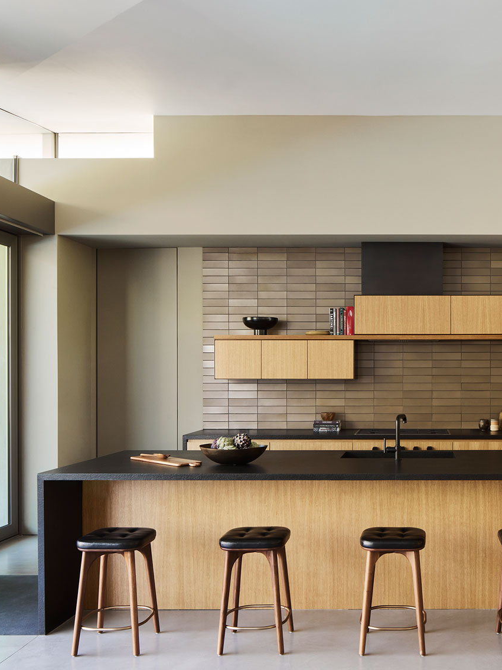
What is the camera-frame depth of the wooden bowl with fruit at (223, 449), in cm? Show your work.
Opposite edges: (206, 456), (267, 445)
True span across the line of sight: about 34.2 cm
Span in pixels = sqrt((267 - 206)^2 + (456 - 445)^2) = 62 px
Focal length: about 670 px
Depth = focal length * true span / span in pixels = 670 * 34.2 / 62 = 369.6 cm
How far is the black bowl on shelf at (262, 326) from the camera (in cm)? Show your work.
Opposite edges: (242, 320), (278, 320)
True span across the line of sight: about 31.9 cm
Span in pixels = 278 - 242 = 36 px
Depth = focal length * true span / span in pixels = 670 * 31.9 / 36 = 593.7 cm
